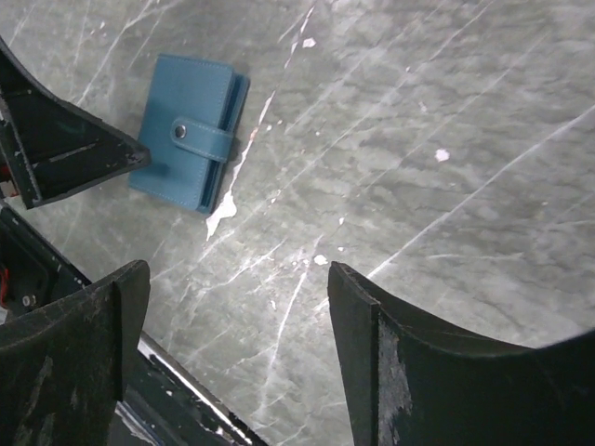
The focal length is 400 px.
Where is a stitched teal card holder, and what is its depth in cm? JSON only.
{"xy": [198, 87], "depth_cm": 28.3}
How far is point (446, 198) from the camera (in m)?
0.225
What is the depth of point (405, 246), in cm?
23.6
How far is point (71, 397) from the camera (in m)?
0.085
